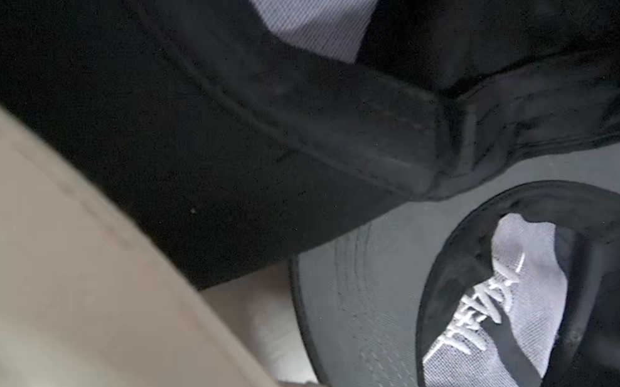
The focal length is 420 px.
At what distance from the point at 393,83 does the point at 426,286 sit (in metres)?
0.088

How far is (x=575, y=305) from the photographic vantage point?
246 mm

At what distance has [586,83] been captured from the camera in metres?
0.153

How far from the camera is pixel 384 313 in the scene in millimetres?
157

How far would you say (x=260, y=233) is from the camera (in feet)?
0.375

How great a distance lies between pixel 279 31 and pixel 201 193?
49 mm

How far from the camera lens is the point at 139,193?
0.101 meters

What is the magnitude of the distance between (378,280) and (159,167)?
3.54 inches

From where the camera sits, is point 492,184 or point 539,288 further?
point 539,288

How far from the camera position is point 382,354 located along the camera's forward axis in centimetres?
15.0

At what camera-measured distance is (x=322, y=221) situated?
12.0cm

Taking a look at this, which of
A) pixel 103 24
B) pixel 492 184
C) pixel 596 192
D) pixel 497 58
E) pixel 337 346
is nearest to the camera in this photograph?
pixel 103 24

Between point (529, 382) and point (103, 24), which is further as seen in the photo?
point (529, 382)

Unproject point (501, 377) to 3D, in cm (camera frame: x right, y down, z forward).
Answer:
(9.3, 8.4, 20.5)

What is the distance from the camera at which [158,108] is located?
0.098 m

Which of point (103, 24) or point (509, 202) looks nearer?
point (103, 24)

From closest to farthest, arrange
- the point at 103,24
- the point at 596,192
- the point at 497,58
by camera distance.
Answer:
1. the point at 103,24
2. the point at 497,58
3. the point at 596,192

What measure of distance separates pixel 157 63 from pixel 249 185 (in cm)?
3.5

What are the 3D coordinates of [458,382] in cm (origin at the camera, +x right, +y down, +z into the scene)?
(6.9, 8.4, 19.7)

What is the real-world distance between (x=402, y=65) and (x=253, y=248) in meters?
0.072

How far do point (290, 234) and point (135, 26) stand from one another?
60mm

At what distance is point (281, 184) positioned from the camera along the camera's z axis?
0.113m

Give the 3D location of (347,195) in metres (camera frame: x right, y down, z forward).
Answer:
(0.010, 0.001, 0.120)
